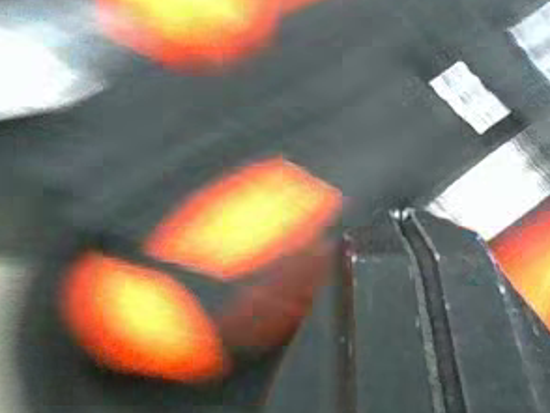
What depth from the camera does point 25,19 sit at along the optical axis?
153 mm

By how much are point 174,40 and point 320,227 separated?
1.96 inches

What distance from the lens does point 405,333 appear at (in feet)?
0.221

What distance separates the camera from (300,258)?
5.55 inches

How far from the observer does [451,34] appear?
0.567 ft

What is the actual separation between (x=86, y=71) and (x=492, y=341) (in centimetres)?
10.7

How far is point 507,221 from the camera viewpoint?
150 mm

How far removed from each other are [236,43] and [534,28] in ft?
0.249

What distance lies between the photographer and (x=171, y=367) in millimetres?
130

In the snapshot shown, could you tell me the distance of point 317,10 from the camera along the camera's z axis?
0.549 feet

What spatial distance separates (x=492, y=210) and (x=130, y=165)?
0.075 meters

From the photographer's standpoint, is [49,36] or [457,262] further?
[49,36]

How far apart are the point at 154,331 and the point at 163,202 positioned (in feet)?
0.088

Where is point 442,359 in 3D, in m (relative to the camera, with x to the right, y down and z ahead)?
(0.015, 0.014, 0.065)

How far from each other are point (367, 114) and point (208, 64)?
0.037 m

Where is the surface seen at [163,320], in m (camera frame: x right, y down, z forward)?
(-0.019, 0.020, 0.133)

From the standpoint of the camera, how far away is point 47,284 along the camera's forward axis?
0.137 m

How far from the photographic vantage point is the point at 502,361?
0.065 metres

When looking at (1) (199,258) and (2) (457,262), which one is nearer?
(2) (457,262)

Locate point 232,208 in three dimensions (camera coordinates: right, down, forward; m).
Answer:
(-0.008, 0.000, 0.147)

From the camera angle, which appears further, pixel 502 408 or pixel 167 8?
pixel 167 8
